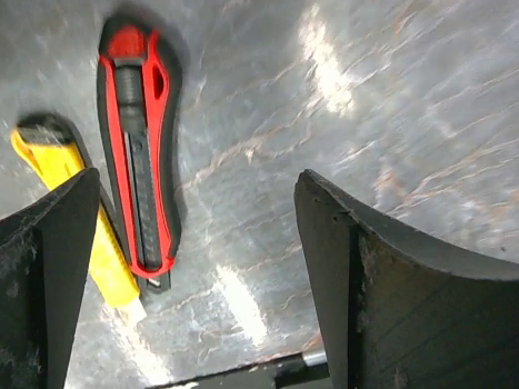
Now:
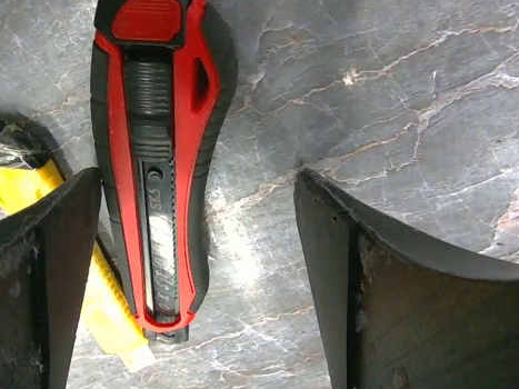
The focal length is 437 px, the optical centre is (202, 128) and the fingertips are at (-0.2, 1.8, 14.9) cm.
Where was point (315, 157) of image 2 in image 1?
[245, 137]
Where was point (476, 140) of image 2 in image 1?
[344, 122]
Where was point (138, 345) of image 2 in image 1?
[132, 297]
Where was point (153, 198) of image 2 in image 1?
[137, 165]
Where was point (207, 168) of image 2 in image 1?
[170, 140]
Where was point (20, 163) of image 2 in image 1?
[56, 144]
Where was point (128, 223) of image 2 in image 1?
[122, 187]
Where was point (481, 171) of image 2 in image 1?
[354, 145]
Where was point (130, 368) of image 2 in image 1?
[127, 326]
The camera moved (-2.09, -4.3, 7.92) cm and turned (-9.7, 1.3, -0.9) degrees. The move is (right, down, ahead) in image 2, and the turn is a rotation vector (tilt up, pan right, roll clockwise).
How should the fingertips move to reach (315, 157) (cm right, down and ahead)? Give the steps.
Same point in image 1: (245, 137)
Lens distortion: small
Without the rotation = (245, 137) rotated by (9.7, -1.3, 0.9) degrees = (236, 63)
Parallax in y = 63 − 157 = -94 px
Pixels from centre = 63 − 128 = -65 px
Depth = (focal length × move down − pixels from centre × move ahead) ÷ parallax = (437 × (-4.3) − (-65) × 7.92) ÷ (-94) = (-1879.1 − (-514.8)) ÷ (-94) = -1364.3 ÷ (-94) = 14.5 cm
Right of the camera = (x − centre x) × depth ÷ focal length = (315 − 202) × 14.5 ÷ 437 = 3.7 cm
Down from the camera = (y − centre y) × depth ÷ focal length = (157 − 128) × 14.5 ÷ 437 = 1.0 cm
Offset = (right, down, depth) − fingertips = (3.7, 1.0, 14.5) − (-0.2, 1.8, 14.9) = (3.9, -0.8, -0.4) cm
Would closing now pinch that exact spot? maybe
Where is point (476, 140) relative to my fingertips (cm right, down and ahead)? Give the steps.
Same point in image 1: (344, 122)
Lens distortion: small
Without the rotation = (344, 122) rotated by (9.7, -1.3, 0.9) degrees = (336, 50)
Parallax in x = 336 − 476 = -140 px
Pixels from centre = 336 − 202 = 134 px
Depth = (focal length × move right − pixels from centre × move ahead) ÷ parallax = (437 × (-2.09) − 134 × 7.92) ÷ (-140) = (-913.33 − 1061.28) ÷ (-140) = -1974.61 ÷ (-140) = 14.1 cm
Right of the camera = (x − centre x) × depth ÷ focal length = (476 − 202) × 14.1 ÷ 437 = 8.8 cm
Down from the camera = (y − centre y) × depth ÷ focal length = (140 − 128) × 14.1 ÷ 437 = 0.4 cm
Offset = (right, down, depth) − fingertips = (8.8, 0.4, 14.1) − (-0.2, 1.8, 14.9) = (9.0, -1.4, -0.8) cm
Would closing now pinch that exact spot? no
